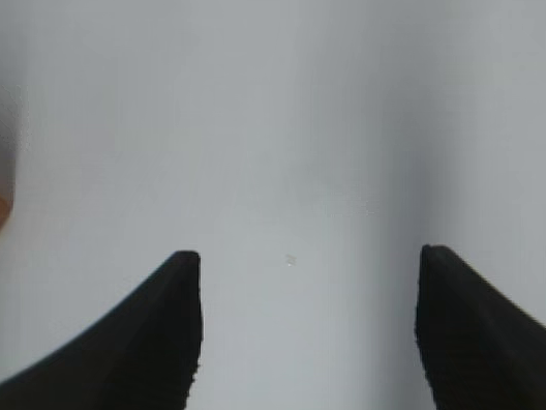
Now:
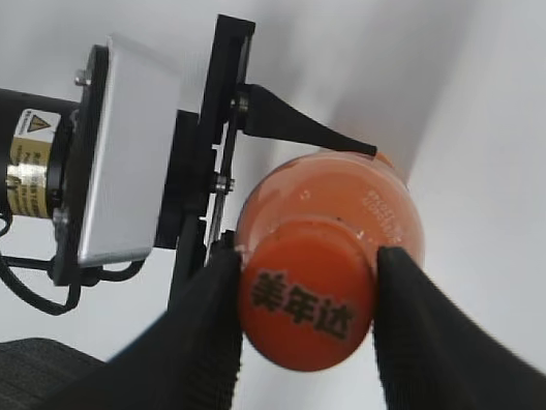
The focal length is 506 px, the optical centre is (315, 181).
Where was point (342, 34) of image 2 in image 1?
out of view
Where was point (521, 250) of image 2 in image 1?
[112, 200]
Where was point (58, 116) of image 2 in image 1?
out of view
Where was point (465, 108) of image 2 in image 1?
[39, 109]
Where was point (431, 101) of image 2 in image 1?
[13, 111]
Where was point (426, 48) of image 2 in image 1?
out of view
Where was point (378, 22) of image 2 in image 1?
out of view
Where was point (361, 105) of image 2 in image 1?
out of view
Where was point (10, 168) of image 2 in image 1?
out of view
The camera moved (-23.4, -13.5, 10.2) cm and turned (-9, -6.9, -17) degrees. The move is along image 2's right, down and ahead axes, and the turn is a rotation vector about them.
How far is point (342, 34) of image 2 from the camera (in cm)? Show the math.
In image 1: out of view, so can't triangulate
Depth by eye ≈ 32.9 cm
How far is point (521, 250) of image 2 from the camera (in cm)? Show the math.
In image 1: (112, 200)
Lens distortion: small
With the camera's turn undone = (112, 200) rotated by (9, 6.9, 17) degrees = (191, 72)
Disparity in x = 191 - 521 = -330 px
Pixels from centre = 191 - 315 = -124 px
Depth = (focal length × move right - pixels from centre × move ahead) / disparity = (506 × (-23.4) - (-124) × 10.2) / (-330) = (-11840.4 - (-1264.8)) / (-330) = -10575.6 / (-330) = 32.0 cm
